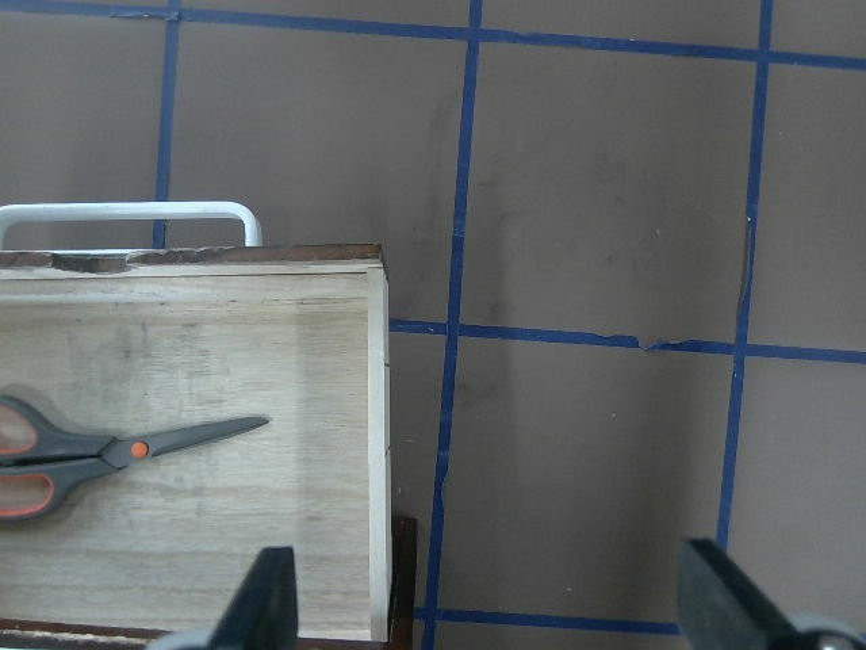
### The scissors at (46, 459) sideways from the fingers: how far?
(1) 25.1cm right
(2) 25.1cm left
2

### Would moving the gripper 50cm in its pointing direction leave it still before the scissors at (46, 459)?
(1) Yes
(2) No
2

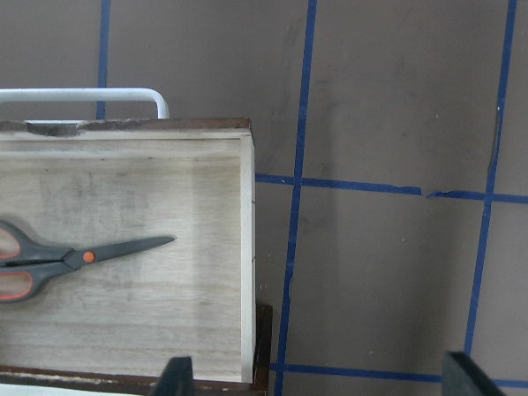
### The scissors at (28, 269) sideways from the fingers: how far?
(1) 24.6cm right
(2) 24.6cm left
2

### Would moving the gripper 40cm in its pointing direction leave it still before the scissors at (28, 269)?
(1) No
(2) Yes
1

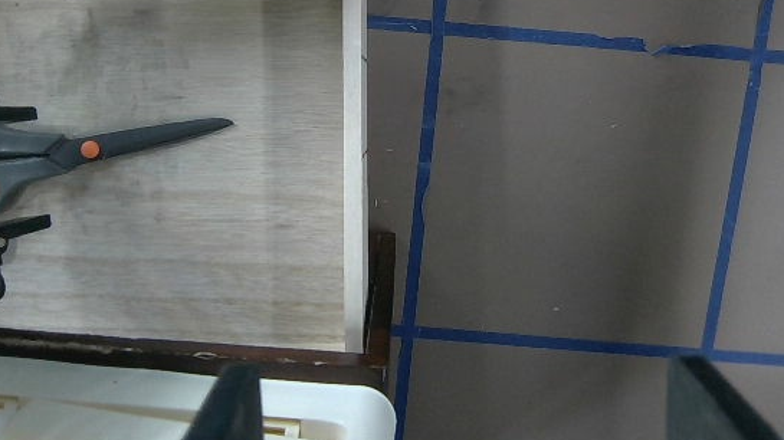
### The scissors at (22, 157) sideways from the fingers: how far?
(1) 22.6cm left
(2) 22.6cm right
1

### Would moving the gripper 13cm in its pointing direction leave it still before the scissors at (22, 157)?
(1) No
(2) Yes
2

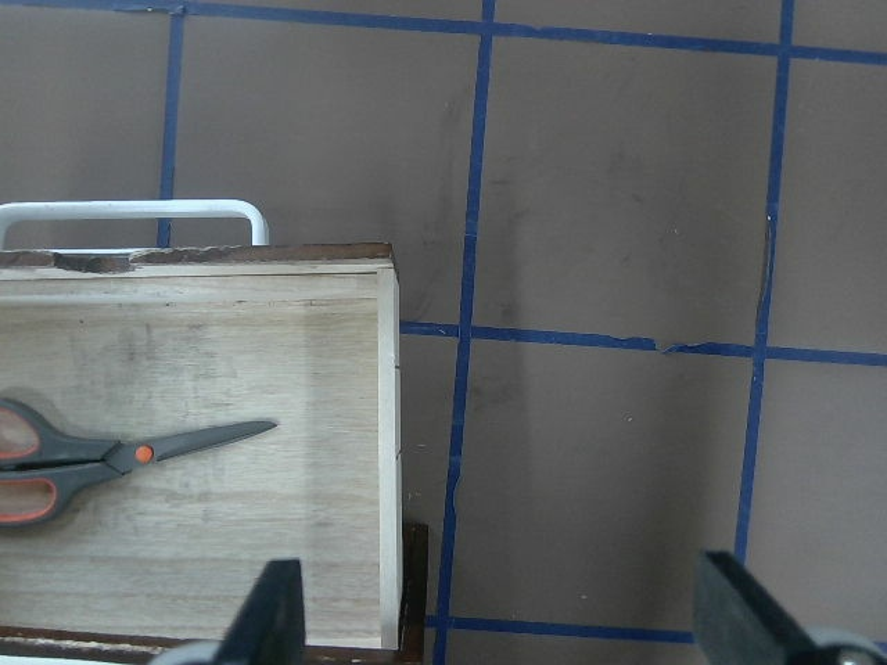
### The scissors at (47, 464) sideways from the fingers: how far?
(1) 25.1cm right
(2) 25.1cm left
2

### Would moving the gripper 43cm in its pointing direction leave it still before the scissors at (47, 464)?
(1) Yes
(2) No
2

